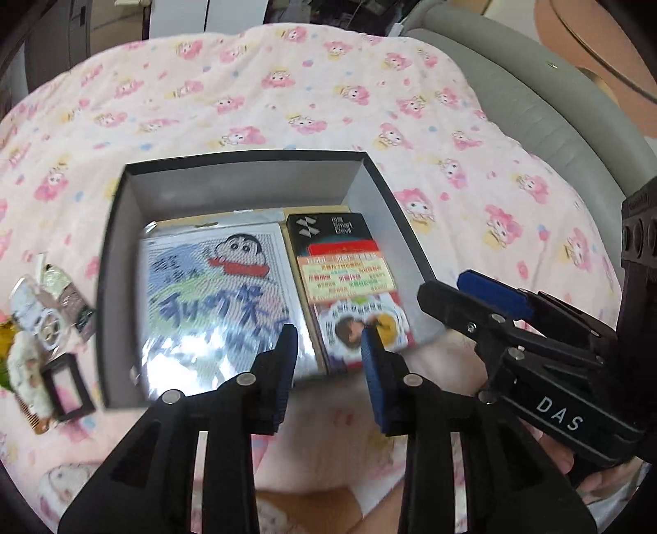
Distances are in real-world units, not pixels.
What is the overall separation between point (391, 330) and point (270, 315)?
0.127 m

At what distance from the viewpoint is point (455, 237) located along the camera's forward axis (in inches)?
14.64

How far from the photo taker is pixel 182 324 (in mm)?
203

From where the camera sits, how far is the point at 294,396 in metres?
0.230

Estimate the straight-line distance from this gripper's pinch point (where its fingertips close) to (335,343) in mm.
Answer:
110

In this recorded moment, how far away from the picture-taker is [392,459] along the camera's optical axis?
0.669 feet

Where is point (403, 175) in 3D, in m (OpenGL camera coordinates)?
(0.142, 0.172, -0.431)

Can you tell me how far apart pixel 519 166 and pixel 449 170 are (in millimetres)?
188

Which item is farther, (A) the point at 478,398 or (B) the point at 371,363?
(B) the point at 371,363

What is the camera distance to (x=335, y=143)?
45.0 cm

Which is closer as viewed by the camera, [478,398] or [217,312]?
[478,398]

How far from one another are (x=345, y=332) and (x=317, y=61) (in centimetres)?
70.7

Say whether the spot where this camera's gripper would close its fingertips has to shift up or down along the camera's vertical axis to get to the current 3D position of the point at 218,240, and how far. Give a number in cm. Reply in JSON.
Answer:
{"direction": "up", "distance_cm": 6.4}

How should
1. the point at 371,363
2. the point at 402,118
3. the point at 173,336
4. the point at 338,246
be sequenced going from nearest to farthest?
the point at 371,363 → the point at 173,336 → the point at 338,246 → the point at 402,118

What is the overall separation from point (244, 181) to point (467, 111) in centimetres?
70.4

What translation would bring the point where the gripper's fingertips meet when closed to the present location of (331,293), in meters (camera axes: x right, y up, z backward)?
(0.005, 0.009, -0.126)

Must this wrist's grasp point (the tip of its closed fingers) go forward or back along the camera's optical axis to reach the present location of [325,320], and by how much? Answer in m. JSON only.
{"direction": "forward", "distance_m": 0.111}

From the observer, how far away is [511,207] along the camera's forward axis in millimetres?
373

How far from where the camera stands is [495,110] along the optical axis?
558mm

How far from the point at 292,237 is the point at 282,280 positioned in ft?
0.179

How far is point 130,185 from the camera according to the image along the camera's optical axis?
0.204m

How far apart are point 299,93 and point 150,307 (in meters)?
0.573

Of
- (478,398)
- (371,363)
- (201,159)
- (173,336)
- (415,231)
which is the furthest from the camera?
(415,231)

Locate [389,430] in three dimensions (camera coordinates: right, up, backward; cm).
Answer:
(2.0, -5.1, -6.7)

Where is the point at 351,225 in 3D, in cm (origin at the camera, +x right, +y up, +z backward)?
(3.1, 5.3, -31.4)

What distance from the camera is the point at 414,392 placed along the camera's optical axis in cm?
7.3
